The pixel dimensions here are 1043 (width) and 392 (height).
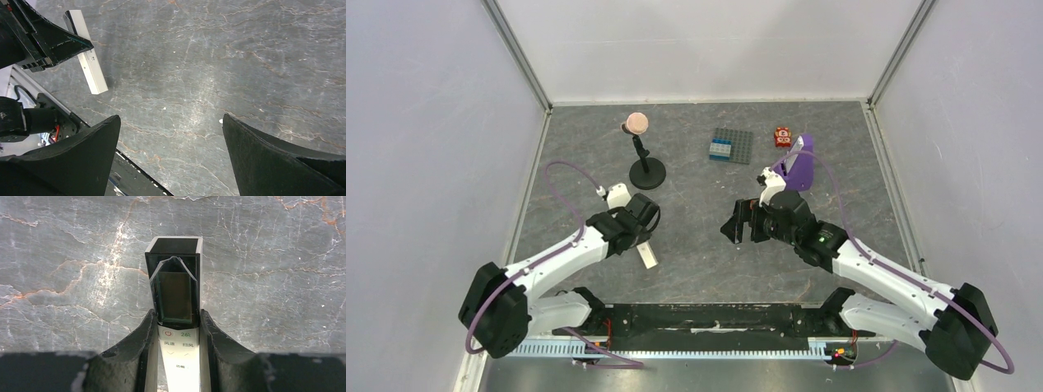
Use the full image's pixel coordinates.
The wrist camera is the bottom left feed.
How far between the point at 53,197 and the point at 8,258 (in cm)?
6.6

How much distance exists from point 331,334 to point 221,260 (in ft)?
0.528

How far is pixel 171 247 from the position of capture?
0.353ft

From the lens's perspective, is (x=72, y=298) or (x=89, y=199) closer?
(x=89, y=199)

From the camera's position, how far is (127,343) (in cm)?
8.8

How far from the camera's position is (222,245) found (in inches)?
7.37

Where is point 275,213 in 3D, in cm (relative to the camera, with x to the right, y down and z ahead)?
(9.7, -7.6, 18.2)

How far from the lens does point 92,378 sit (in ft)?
0.122

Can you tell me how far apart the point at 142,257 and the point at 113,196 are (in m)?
0.056

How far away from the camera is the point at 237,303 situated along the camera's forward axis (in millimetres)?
204

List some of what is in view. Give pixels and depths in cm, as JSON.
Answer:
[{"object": "white remote control", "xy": [178, 369], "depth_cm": 16.3}]

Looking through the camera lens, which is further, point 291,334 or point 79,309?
point 291,334

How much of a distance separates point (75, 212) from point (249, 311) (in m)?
0.188

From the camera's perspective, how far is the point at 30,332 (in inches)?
7.78

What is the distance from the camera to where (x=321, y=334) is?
221mm

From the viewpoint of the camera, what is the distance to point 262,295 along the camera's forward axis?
203 mm

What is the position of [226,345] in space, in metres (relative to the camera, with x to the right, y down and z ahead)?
(0.023, 0.022, 0.084)
